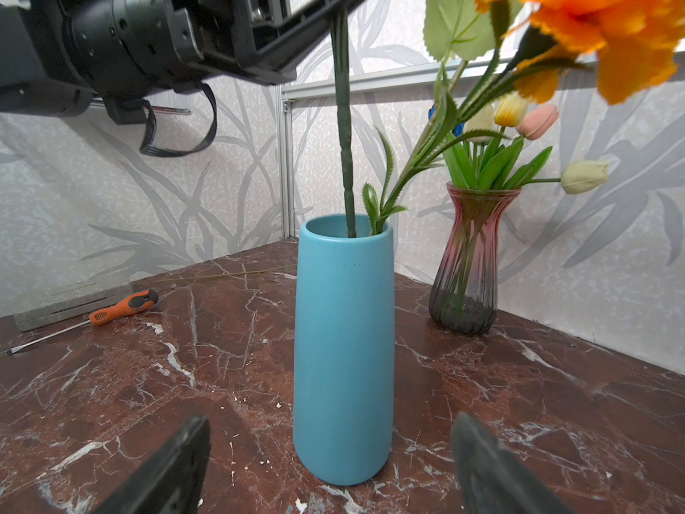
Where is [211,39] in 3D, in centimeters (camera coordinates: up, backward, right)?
(11.2, -15.9, -7.2)

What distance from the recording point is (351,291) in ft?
0.689

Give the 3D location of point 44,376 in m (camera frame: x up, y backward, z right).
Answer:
(-0.147, -0.366, -0.393)

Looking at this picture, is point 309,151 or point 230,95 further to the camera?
point 309,151

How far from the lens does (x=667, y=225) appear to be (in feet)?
1.425

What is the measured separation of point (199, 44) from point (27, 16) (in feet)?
0.373

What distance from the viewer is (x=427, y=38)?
7.07 inches

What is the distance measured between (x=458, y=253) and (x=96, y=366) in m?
0.542

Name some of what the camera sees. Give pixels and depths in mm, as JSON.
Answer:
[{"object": "red-brown marble bench", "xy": [100, 380], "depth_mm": 365}, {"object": "marigold", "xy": [591, 35], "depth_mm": 95}]

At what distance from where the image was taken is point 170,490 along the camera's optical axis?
0.226ft

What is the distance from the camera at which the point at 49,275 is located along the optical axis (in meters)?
0.579

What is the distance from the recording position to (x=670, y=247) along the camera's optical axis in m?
0.437

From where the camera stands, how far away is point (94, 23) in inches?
7.03

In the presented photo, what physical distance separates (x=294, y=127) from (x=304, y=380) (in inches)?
31.20

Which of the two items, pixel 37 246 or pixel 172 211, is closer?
pixel 37 246

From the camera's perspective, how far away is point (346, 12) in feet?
0.548

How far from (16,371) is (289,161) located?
2.430 feet

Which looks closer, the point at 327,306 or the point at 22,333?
the point at 327,306
